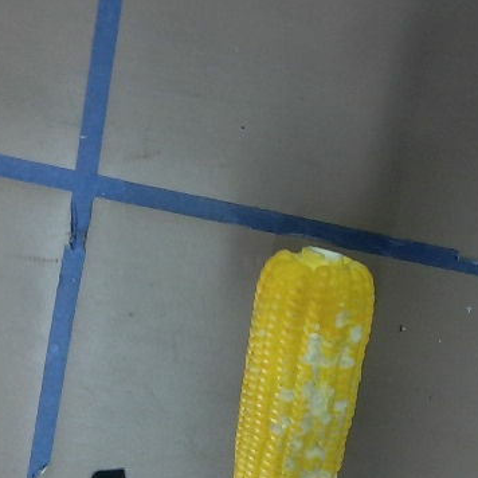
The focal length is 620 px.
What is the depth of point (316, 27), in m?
0.268
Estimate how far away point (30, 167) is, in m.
0.280
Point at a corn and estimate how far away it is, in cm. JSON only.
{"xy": [312, 313], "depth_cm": 24.9}
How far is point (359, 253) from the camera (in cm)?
29.0
